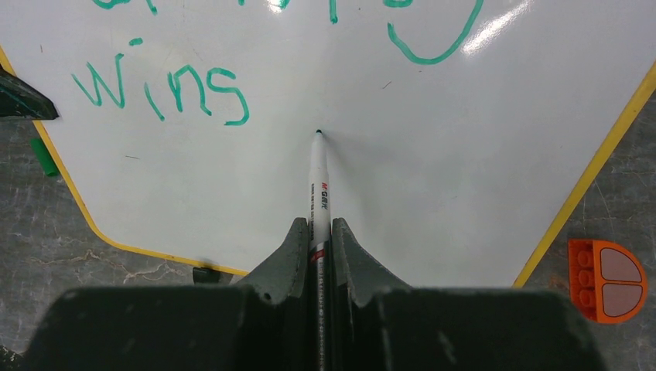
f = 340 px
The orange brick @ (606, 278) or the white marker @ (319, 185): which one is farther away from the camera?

The orange brick, by depth.

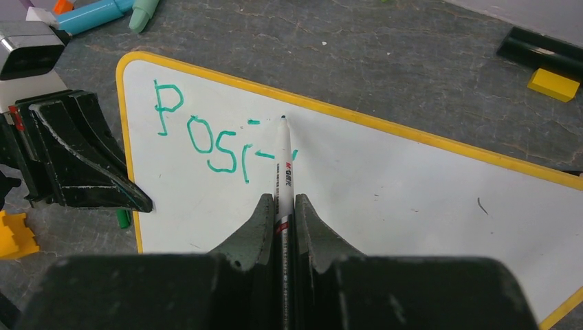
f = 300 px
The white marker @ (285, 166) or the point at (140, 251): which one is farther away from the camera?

The point at (140, 251), by depth.

